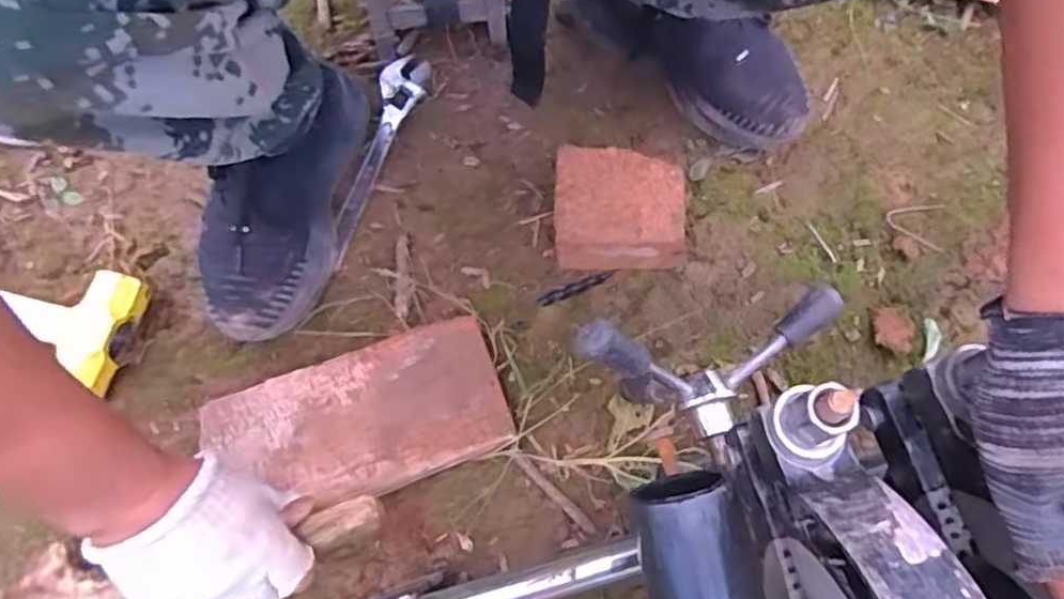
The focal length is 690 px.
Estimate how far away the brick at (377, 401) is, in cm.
57.2
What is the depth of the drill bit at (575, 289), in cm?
63.1
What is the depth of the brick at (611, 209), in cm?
62.8
